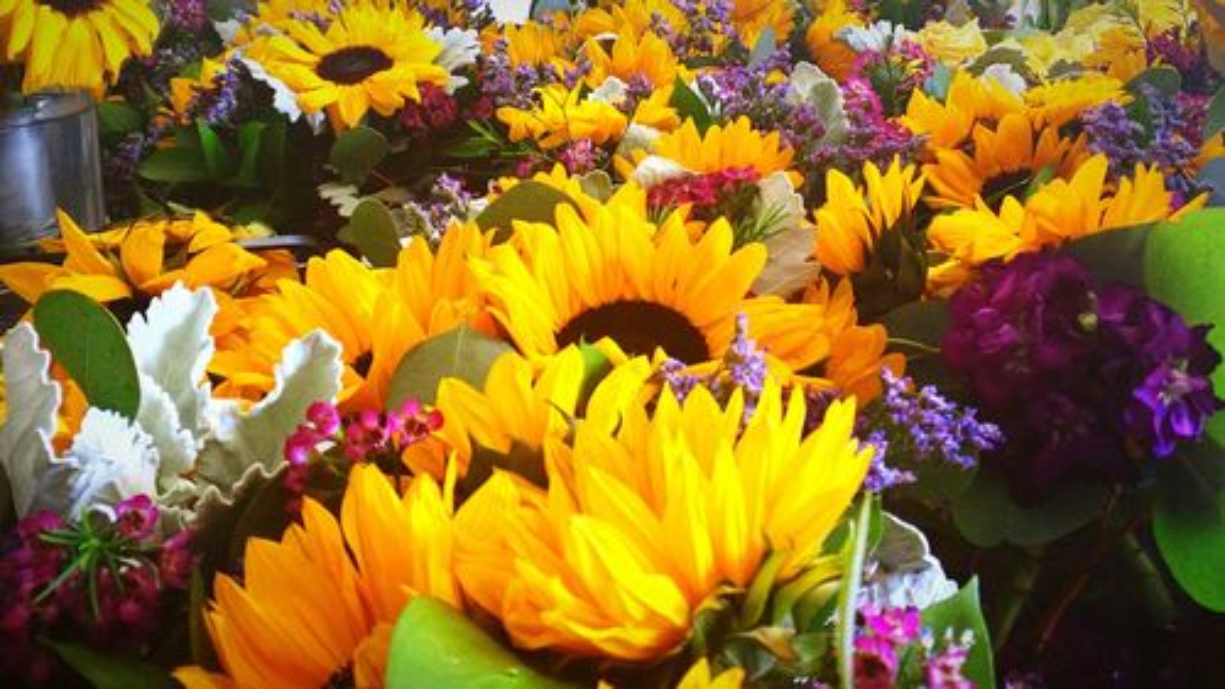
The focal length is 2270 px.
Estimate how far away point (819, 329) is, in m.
0.82
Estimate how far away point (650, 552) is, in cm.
58.5
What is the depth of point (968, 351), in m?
0.77
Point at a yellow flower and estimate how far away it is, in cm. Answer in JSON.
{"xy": [652, 523], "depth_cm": 58.9}
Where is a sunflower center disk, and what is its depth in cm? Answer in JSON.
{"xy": [638, 329], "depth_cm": 81.5}
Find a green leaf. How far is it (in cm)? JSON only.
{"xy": [454, 653], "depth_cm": 57.1}
